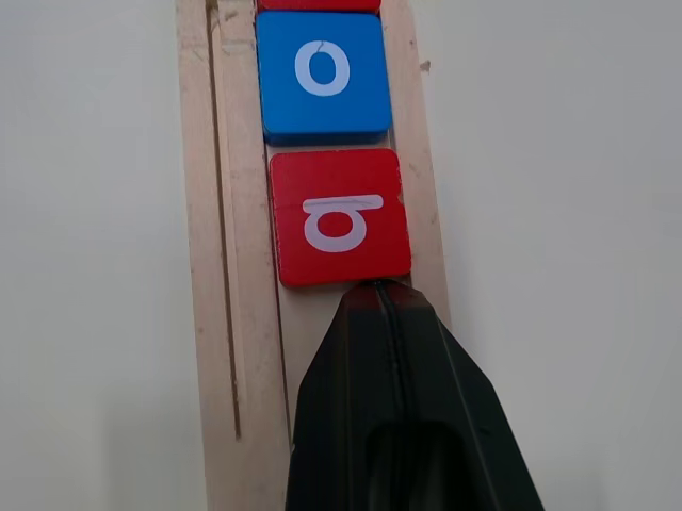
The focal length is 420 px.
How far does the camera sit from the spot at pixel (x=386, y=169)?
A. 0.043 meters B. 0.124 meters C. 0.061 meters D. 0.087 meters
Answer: D
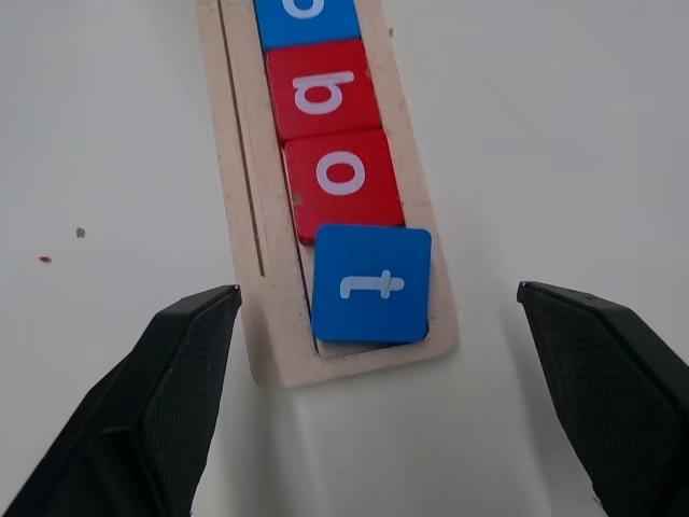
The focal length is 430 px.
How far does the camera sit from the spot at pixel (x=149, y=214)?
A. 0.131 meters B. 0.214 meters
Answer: A
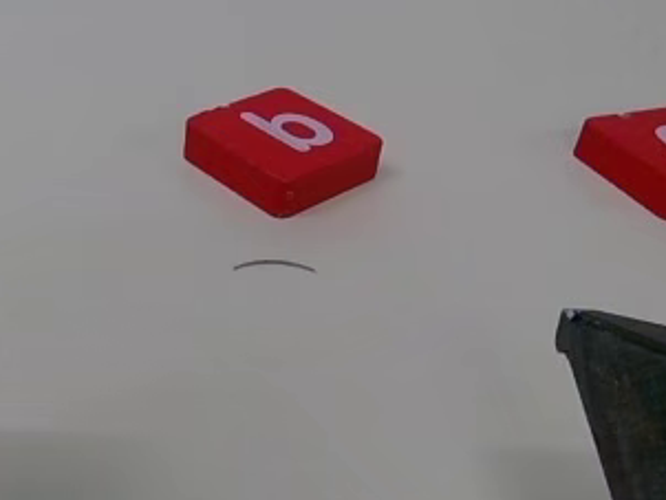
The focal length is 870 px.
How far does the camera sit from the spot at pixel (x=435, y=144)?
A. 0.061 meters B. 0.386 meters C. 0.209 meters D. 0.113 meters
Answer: C
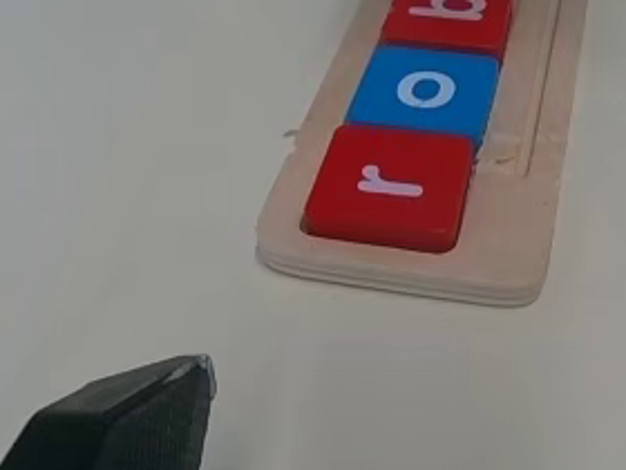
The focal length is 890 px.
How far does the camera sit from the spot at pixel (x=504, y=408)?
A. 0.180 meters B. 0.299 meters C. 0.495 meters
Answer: A
